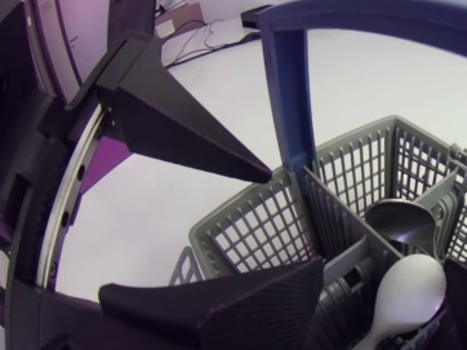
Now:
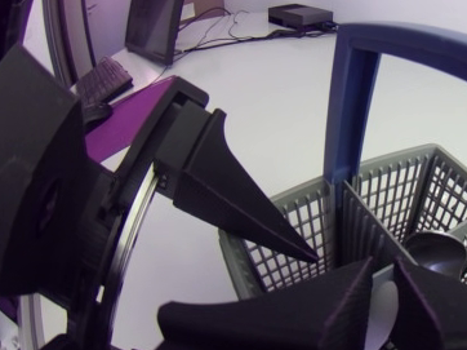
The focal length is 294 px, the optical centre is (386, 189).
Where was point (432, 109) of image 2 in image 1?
[403, 86]
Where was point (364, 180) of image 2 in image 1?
moved
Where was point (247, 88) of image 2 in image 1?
[221, 94]
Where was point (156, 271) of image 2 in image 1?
[144, 278]
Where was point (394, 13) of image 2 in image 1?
hidden
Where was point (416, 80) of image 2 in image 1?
[387, 60]
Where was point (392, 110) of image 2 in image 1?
[362, 93]
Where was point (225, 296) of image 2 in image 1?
hidden
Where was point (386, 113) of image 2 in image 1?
[355, 96]
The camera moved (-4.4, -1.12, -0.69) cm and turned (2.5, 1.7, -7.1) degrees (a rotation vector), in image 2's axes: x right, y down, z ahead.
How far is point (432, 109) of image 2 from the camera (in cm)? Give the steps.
Same point in image 1: (403, 86)
Lens distortion: too large to triangulate
Estimated depth ≈ 48.8 cm
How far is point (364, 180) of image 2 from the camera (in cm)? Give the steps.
Same point in image 1: it moved, so can't triangulate
Estimated depth ≈ 17.4 cm
